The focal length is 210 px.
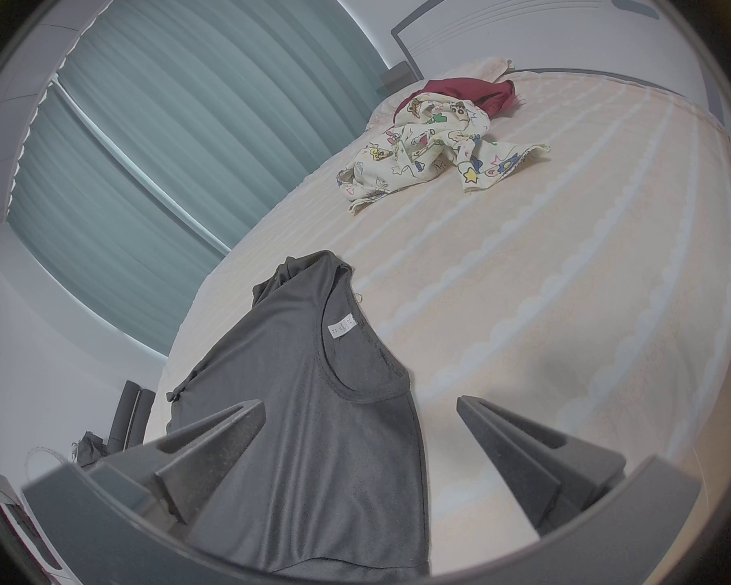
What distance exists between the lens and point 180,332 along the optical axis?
33.92 inches

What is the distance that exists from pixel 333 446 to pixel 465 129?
0.452m

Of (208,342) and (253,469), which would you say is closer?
(253,469)

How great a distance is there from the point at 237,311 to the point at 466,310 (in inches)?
20.19

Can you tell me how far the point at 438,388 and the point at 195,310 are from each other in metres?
1.185

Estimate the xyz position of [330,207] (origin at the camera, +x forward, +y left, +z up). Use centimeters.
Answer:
(51.2, 8.9, 21.5)

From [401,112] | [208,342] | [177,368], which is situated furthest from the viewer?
[177,368]

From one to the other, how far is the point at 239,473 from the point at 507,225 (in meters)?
0.420

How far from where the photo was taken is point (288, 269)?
0.343 m

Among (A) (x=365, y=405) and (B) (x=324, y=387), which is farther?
(B) (x=324, y=387)

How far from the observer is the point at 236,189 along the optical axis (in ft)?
4.052

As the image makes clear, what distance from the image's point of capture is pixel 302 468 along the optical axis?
0.508ft

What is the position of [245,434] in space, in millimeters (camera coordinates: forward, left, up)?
(66, 47, -56)

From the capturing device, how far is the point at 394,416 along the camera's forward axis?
0.148 metres

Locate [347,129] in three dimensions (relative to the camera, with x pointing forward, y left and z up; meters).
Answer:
(1.268, 0.117, 1.150)

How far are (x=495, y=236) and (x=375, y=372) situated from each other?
182mm

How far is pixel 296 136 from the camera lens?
1181 mm

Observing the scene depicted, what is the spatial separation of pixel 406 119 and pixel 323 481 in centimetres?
57.3

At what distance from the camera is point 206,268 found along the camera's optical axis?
4.749ft

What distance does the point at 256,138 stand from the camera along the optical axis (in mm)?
1096

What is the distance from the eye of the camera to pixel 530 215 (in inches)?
7.23

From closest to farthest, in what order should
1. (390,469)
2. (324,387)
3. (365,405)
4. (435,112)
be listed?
(390,469) < (365,405) < (324,387) < (435,112)

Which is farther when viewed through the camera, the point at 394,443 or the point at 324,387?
the point at 324,387
